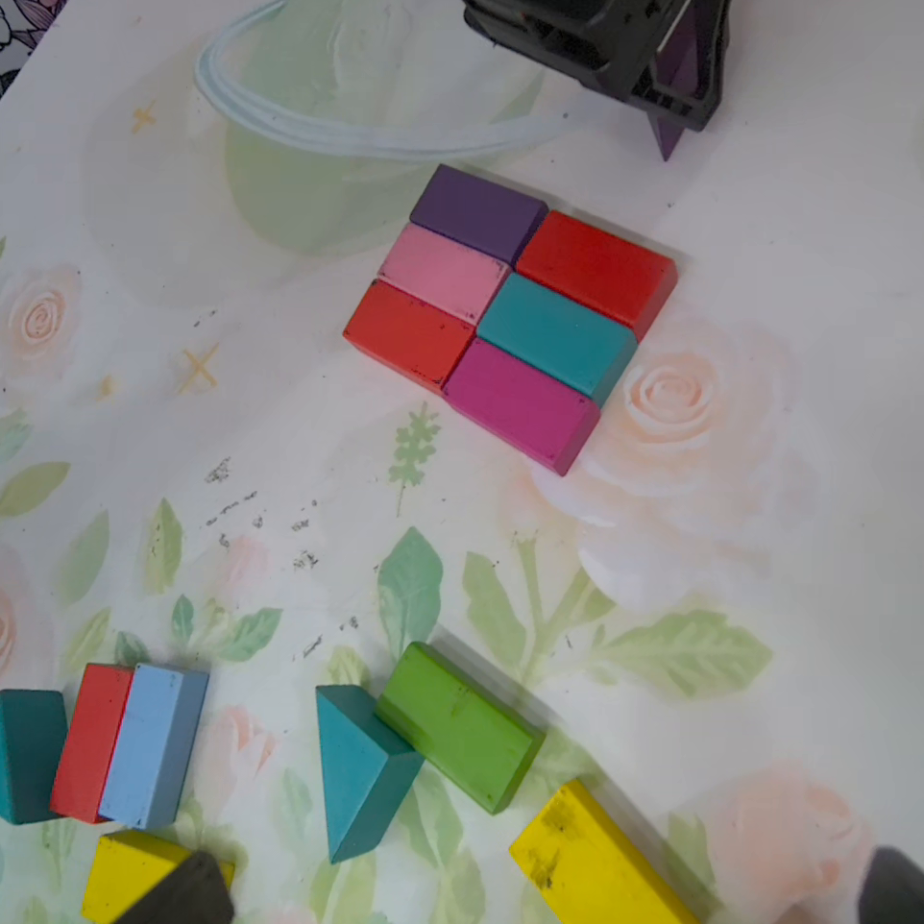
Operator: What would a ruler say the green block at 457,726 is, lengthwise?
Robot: 0.061m
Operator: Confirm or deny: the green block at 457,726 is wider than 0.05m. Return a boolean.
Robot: false
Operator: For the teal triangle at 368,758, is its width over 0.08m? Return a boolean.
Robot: false
